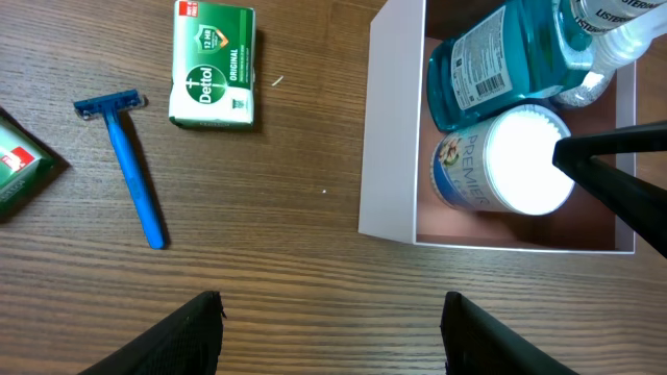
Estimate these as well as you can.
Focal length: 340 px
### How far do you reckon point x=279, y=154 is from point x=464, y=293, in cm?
It comes to 21.2 cm.

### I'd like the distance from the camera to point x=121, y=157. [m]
Approximately 0.228 m.

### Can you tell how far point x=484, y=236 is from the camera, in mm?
Roughly 323 mm from the viewpoint.

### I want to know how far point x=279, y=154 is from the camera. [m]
Approximately 0.275 m.

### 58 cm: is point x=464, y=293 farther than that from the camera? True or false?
False

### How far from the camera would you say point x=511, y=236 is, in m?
Around 0.332 m.

